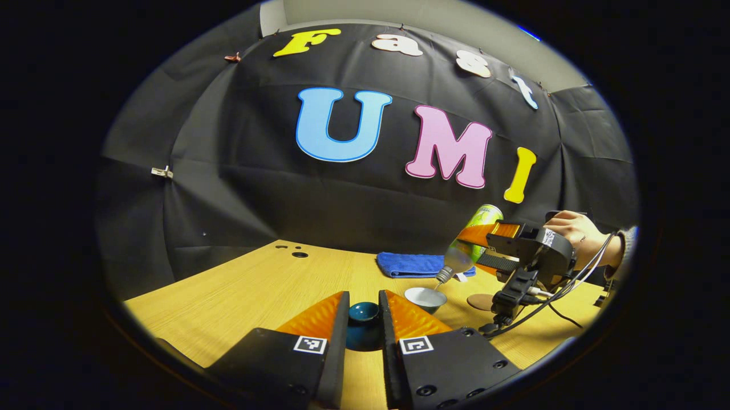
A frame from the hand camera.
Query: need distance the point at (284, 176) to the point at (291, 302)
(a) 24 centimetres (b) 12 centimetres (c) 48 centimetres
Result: c
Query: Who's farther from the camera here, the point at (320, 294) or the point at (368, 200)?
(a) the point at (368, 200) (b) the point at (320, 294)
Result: a
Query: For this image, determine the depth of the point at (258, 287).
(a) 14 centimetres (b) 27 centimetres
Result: b
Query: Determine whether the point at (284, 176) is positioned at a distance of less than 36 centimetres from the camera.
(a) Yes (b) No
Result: b
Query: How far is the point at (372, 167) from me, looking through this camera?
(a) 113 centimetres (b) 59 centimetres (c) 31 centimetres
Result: b
